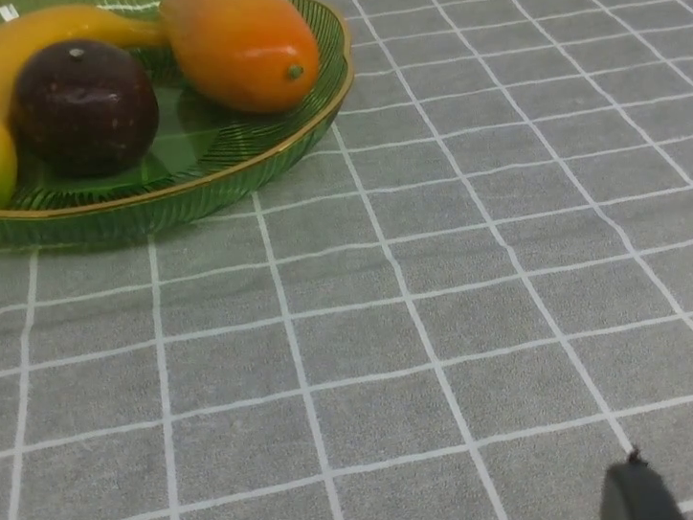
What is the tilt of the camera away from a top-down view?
53 degrees
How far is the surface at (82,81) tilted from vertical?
61 degrees
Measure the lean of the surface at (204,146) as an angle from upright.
89 degrees
